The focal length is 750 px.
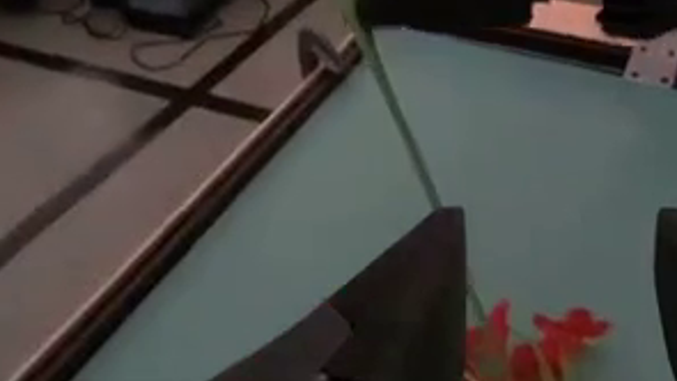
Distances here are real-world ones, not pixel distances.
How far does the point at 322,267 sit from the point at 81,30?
245.4cm

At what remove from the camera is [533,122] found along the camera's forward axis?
0.717m

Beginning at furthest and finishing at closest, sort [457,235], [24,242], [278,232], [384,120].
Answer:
[24,242] → [384,120] → [278,232] → [457,235]

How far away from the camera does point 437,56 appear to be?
820 millimetres

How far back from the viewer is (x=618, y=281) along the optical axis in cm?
56.1

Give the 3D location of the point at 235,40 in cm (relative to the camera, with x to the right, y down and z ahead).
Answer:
(-34.8, -52.7, 268.0)

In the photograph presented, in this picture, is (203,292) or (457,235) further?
(203,292)

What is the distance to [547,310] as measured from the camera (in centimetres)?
55.1

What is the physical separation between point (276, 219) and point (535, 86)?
307 mm

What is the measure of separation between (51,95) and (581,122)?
214.2 centimetres

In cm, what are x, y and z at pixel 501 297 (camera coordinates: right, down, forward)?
(12.5, 8.2, 56.6)

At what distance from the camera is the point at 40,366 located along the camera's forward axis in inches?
22.12

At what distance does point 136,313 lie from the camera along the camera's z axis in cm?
60.4

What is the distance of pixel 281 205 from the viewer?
672 mm

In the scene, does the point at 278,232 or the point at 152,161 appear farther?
the point at 152,161

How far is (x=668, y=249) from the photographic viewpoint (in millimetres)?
91

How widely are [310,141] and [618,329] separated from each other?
1.131 ft

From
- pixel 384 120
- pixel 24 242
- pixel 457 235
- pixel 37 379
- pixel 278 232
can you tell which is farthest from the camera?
pixel 24 242

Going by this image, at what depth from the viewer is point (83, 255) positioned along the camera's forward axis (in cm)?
197.2

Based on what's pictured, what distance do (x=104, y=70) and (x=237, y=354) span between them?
2.213 metres

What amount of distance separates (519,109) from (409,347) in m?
0.700

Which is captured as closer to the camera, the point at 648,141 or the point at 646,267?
the point at 646,267

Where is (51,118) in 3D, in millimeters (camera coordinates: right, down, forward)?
(-834, -225, 2425)
